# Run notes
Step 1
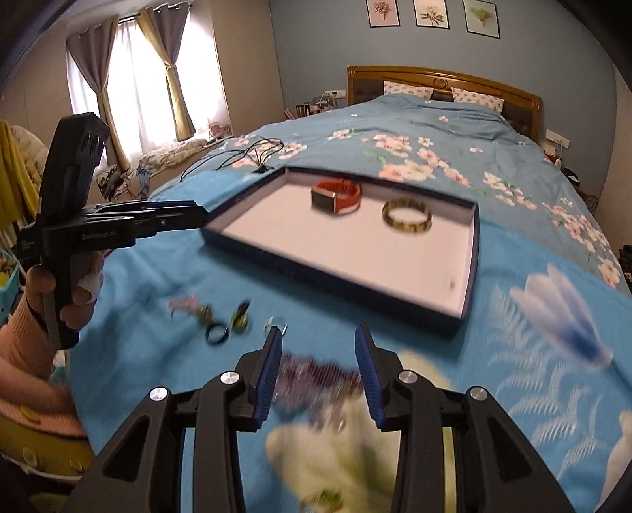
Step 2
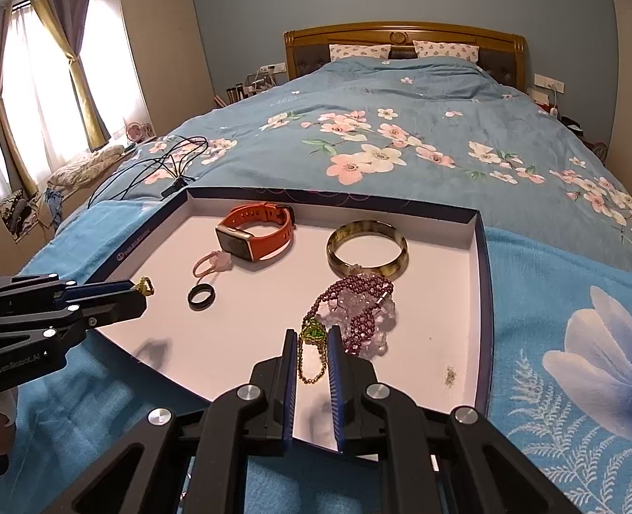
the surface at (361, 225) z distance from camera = 24.0 cm.
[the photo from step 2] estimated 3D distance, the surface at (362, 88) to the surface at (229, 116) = 56.7 cm.
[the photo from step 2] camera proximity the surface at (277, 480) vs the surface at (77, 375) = The surface at (277, 480).
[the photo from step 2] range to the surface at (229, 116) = 109.2 cm.
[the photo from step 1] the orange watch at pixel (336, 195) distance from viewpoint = 28.5 cm.
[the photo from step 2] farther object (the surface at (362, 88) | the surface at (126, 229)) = The surface at (362, 88).
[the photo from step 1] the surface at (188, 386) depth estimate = 15.5 cm.
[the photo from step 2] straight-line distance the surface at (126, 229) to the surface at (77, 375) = 19.4 cm.
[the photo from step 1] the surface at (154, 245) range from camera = 30.5 cm.
